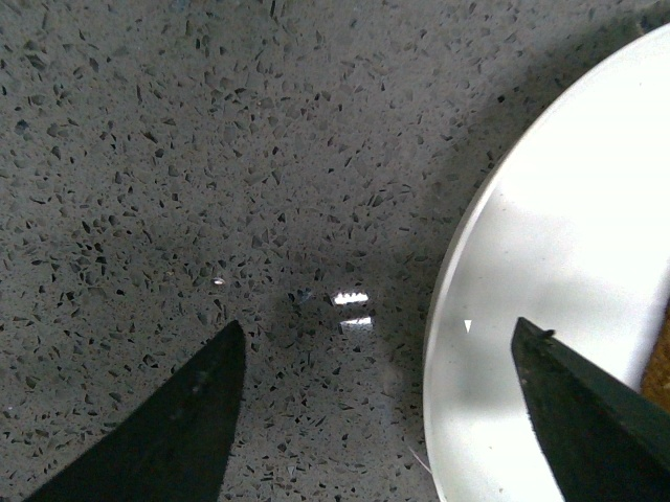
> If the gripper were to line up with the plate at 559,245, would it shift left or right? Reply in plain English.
Compared with the jaws, the plate at 559,245 is off to the right.
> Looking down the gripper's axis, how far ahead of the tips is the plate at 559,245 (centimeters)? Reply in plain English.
Along where the gripper points, the separation between its tips and the plate at 559,245 is 2.7 centimeters.
